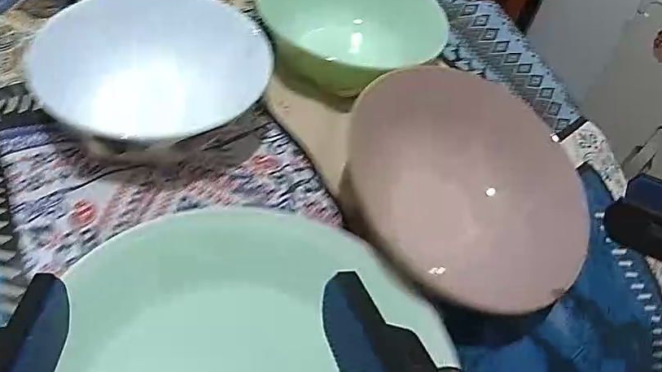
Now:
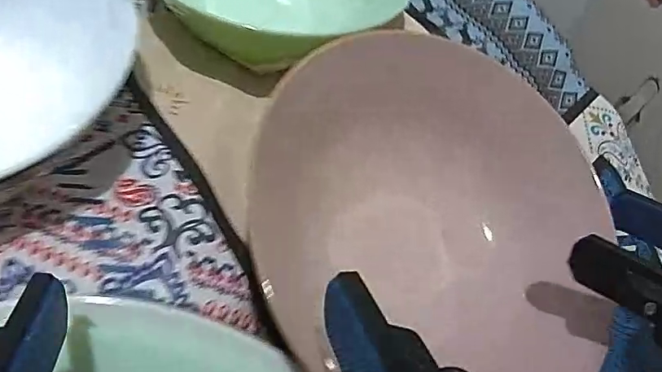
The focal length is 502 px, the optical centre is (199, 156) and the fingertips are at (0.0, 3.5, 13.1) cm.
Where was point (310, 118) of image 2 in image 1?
[378, 115]
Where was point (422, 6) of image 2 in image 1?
[452, 56]
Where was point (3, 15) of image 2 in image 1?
[169, 42]
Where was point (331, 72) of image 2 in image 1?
[390, 88]
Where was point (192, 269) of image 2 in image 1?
[306, 207]
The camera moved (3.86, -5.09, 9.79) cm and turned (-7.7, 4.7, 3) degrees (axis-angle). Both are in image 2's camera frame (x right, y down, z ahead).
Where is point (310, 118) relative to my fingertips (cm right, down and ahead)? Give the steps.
Match in image 1: (378, 115)
Lens distortion: small
Corrected for the turn = (378, 115) rotated by (7.7, -4.7, -3) degrees = (332, 40)
Disparity in y = 40 - 118 = -78 px
Pixels from centre = 40 - 156 = -116 px
Depth = (focal length * move down - pixels from centre * move ahead) / disparity = (502 * (-5.09) - (-116) * 9.79) / (-78) = (-2555.18 - (-1135.64)) / (-78) = -1419.54 / (-78) = 18.2 cm
Right of the camera = (x - centre x) * depth / focal length = (310 - 199) * 18.2 / 502 = 4.0 cm
Down from the camera = (y - centre y) * depth / focal length = (118 - 156) * 18.2 / 502 = -1.4 cm
Offset = (right, down, depth) - fingertips = (4.0, -1.4, 18.2) - (0.0, 3.5, 13.1) = (4.0, -4.9, 5.1) cm
Between the fingers? no
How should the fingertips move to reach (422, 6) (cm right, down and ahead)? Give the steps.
Match in image 1: (452, 56)
Lens distortion: noticeable, but triangulation still works here
Corrected for the turn = (452, 56) rotated by (7.7, -4.7, -3) degrees = (403, -24)
Disparity in y = -24 - 6 = -30 px
Pixels from centre = -24 - 156 = -180 px
Depth = (focal length * move down - pixels from centre * move ahead) / disparity = (502 * (-5.09) - (-180) * 9.79) / (-30) = (-2555.18 - (-1762.2)) / (-30) = -792.98 / (-30) = 26.4 cm
Right of the camera ≈ 13.1 cm
Down from the camera ≈ -8.8 cm
Offset = (right, down, depth) - fingertips = (13.1, -8.8, 26.4) - (0.0, 3.5, 13.1) = (13.1, -12.3, 13.3) cm
Between the fingers? no
